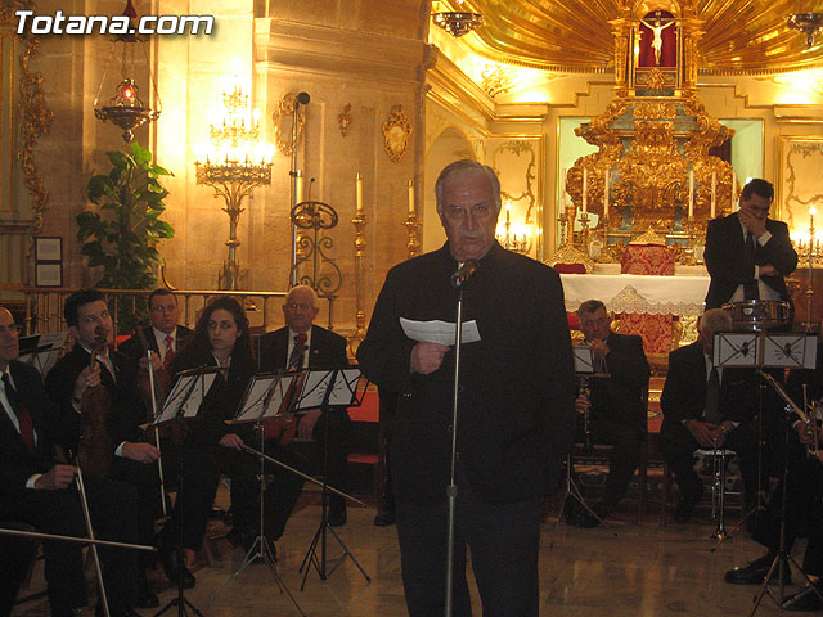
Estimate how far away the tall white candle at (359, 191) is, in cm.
1001.6
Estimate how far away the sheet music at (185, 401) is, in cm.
466.4
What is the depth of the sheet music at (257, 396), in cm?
507.8
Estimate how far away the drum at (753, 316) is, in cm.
614.5
